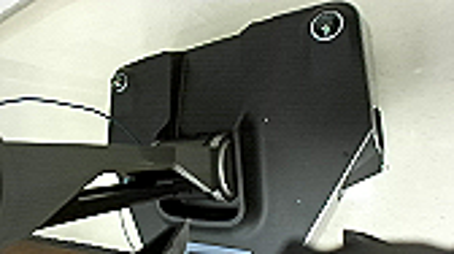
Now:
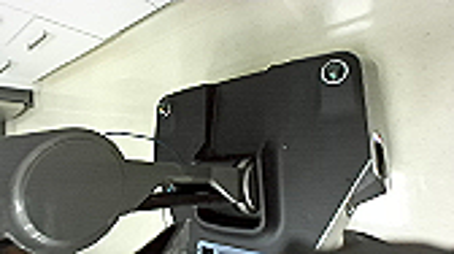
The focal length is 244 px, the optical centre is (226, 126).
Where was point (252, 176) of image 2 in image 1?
[228, 157]
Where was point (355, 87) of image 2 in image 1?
[352, 42]
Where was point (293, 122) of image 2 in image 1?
[277, 89]
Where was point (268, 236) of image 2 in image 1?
[248, 228]
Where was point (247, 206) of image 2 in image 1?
[222, 193]
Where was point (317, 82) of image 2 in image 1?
[306, 39]
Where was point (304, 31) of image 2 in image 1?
out of view
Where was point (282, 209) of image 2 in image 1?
[265, 194]
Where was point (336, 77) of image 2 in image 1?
[328, 32]
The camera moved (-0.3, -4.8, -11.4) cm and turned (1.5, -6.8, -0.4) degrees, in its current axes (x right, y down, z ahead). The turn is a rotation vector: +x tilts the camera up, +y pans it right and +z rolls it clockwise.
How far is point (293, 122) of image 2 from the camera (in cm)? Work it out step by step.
In image 1: (277, 89)
Lens distortion: small
Corrected for the turn = (277, 89) rotated by (-1.5, 6.8, 0.4) degrees = (308, 95)
Disparity in y = 95 - 122 = -27 px
Pixels from centre = 95 - 126 = -31 px
Depth = (focal length * move down - pixels from centre * move ahead) / disparity = (244 * (-4.8) - (-31) * (-11.4)) / (-27) = (-1171.2 - 353.4) / (-27) = -1524.6 / (-27) = 56.5 cm
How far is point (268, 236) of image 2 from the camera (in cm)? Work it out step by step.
In image 1: (248, 228)
Lens distortion: small
Corrected for the turn = (248, 228) rotated by (-1.5, 6.8, 0.4) degrees = (277, 238)
Disparity in x = 277 - 268 = 9 px, too small to triangulate
Depth by eye: about 54.0 cm
